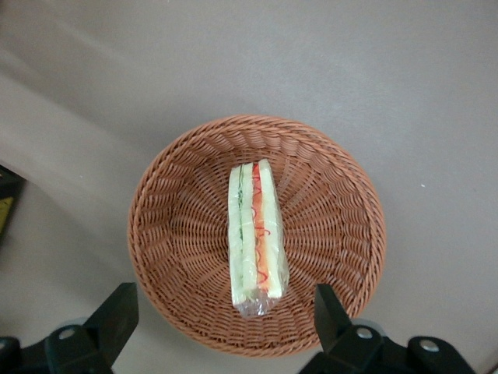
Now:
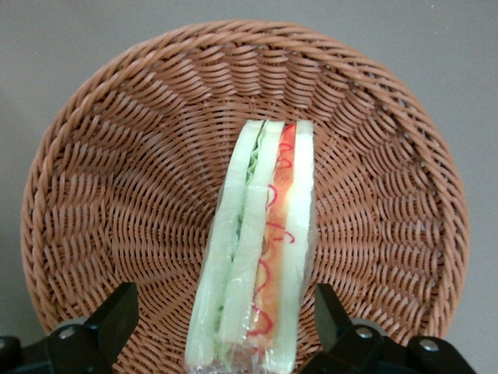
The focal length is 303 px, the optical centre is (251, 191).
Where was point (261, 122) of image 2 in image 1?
[239, 168]
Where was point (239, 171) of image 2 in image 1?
[234, 203]
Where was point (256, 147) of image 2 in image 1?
[240, 185]
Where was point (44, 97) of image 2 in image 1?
[114, 188]
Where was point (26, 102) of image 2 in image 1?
[105, 194]
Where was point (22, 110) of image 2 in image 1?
[104, 199]
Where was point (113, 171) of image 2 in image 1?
[167, 218]
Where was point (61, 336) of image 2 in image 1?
on the gripper
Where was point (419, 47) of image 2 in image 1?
[324, 82]
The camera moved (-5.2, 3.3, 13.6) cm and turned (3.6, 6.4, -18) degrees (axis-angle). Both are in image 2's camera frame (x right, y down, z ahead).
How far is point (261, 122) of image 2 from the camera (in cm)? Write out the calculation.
Same point in image 1: (239, 168)
Lens distortion: small
Without the rotation = (239, 168) rotated by (-3.6, -6.4, 18) degrees = (210, 179)
Shift in y = 179 - 122 = 57 px
Pixels from centre = 179 - 191 = -12 px
Depth = (focal length × move down - pixels from centre × move ahead) / shift = (303 × 3.3 - (-12) × 13.6) / 57 = (999.9 - (-163.2)) / 57 = 1163.1 / 57 = 20.4 cm
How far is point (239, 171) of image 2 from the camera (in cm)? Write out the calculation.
Same point in image 1: (234, 203)
Lens distortion: small
Without the rotation = (234, 203) rotated by (-3.6, -6.4, 18) degrees = (194, 211)
Shift in x = 194 - 239 = -45 px
Pixels from centre = 194 - 251 = -57 px
Depth = (focal length × move right - pixels from centre × move ahead) / shift = (303 × (-5.2) - (-57) × 13.6) / (-45) = (-1575.6 - (-775.2)) / (-45) = -800.4 / (-45) = 17.8 cm
